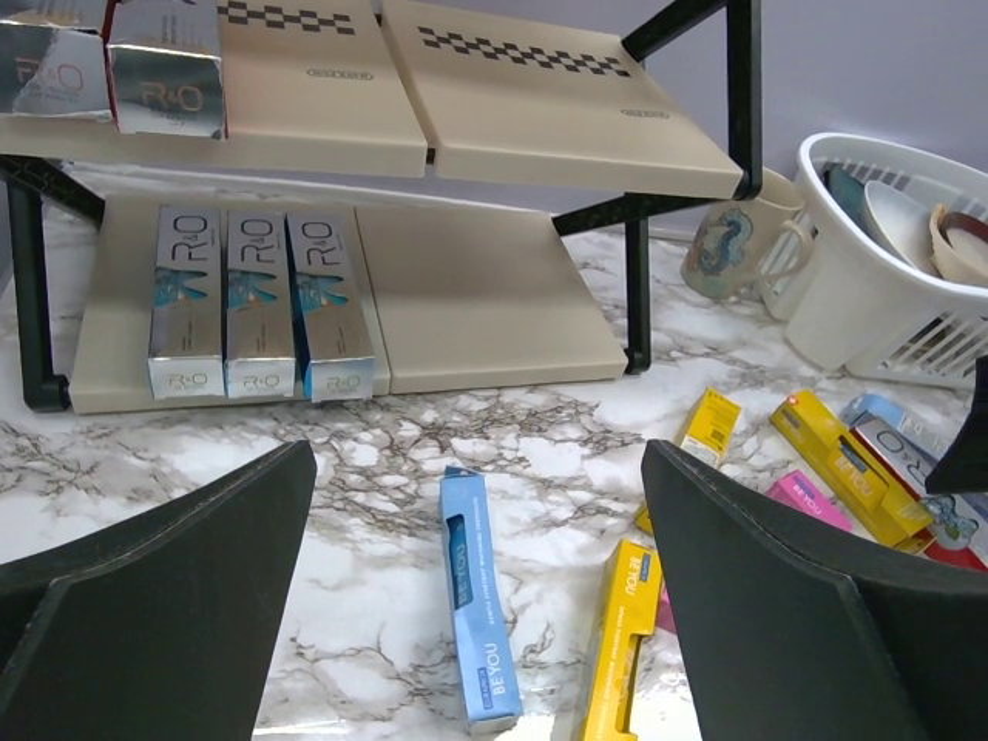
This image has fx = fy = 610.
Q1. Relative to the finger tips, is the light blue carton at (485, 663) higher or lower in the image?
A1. Lower

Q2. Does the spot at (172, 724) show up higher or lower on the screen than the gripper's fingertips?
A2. Lower

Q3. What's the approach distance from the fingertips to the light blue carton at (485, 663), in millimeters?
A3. About 18 millimeters

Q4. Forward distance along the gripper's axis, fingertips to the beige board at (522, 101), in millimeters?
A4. About 352 millimeters

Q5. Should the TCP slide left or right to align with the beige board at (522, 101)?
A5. Right

